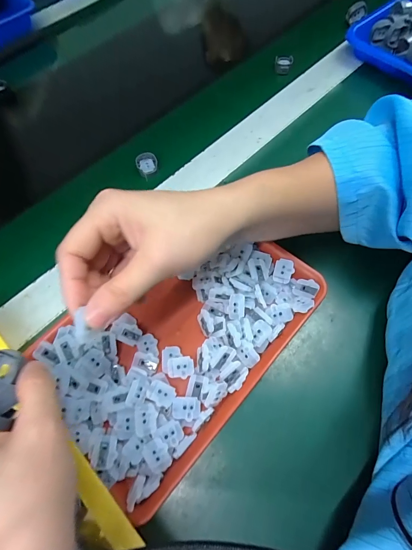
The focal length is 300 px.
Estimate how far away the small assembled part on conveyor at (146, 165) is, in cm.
38.0
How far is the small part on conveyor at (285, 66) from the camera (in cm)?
45.9
